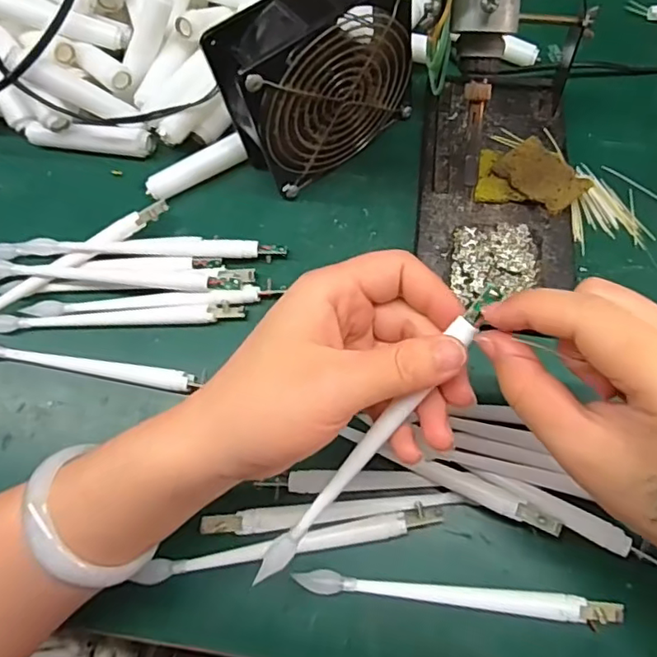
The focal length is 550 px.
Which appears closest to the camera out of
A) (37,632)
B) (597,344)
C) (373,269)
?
(597,344)

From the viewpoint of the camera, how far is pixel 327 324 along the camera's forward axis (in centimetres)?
22.7

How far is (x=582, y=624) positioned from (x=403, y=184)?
0.909 ft

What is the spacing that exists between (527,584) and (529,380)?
14.5 centimetres

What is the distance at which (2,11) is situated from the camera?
0.401 meters

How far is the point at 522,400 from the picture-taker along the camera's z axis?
20.7cm

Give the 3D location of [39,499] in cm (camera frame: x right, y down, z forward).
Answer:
(-11.3, 6.5, 25.3)

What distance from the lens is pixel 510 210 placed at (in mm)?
352

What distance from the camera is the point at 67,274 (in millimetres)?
378

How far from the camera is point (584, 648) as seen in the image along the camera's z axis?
283mm

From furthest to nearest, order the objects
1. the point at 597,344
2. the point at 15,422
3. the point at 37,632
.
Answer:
the point at 15,422, the point at 37,632, the point at 597,344

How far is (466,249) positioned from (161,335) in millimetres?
198

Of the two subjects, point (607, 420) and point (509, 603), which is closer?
point (607, 420)

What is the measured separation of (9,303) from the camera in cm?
37.6

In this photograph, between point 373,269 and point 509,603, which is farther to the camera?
point 509,603

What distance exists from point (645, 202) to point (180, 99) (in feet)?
1.096

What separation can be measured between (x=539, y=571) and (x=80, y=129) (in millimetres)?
410

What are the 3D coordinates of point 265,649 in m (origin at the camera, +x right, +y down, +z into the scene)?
(-0.029, 0.158, 0.311)

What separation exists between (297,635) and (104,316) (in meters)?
0.214

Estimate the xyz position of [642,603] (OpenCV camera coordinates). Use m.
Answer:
(0.158, 0.135, 0.281)

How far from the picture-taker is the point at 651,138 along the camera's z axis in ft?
1.200

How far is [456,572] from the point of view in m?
0.306

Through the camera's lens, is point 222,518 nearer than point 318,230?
Yes
